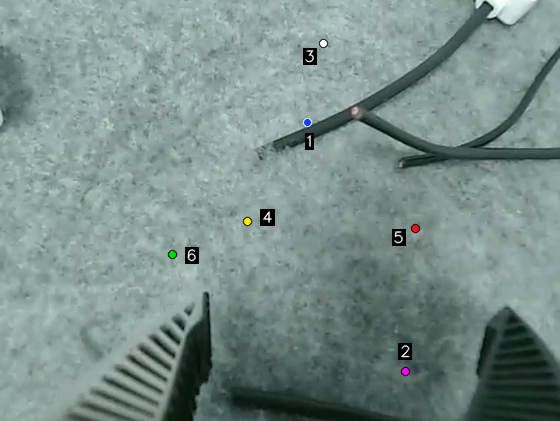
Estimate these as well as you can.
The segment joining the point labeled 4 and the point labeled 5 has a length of 5.3 centimeters.
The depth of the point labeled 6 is 13.4 centimeters.
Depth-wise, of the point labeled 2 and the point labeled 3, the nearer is the point labeled 2.
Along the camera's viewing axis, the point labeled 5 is 15.6 centimeters out.
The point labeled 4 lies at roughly 14.2 centimeters from the camera.
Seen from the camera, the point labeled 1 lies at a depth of 15.7 centimeters.
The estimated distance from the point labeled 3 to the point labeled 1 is 3.0 centimeters.
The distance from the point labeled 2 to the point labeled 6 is 7.3 centimeters.
